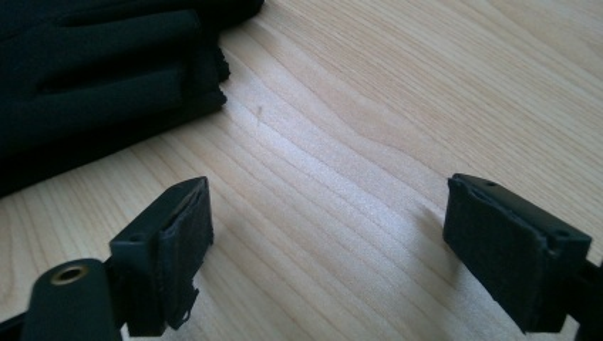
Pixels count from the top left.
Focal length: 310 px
> What depth does the camera see the glove at pixel column 91, row 78 at? No need to be exact. Say it as you would aloud.
eleven centimetres
> Where along the depth axis is the spot at pixel column 134, row 232, counting from the camera? No need to be exact. Say it as you would aloud.
six centimetres
> Say the depth of the spot at pixel column 127, row 110. No need to be exact. Say it as you would aloud.
eleven centimetres
> depth of the spot at pixel column 192, row 128
No need to be exact. Say it as you would aloud.
twelve centimetres
> Please estimate how far the glove at pixel column 91, row 78 lies from the spot at pixel column 313, row 269. No need to be exact. Say it as you would aloud.
eleven centimetres
> What's nearer the camera in this picture, the spot at pixel column 100, row 287 or the spot at pixel column 475, row 61?
the spot at pixel column 100, row 287
> Does the spot at pixel column 313, row 269 lie beyond 13 centimetres of the camera? Yes or no?
no
> More than 5 centimetres between the camera and the spot at pixel column 94, row 213? Yes or no?
yes
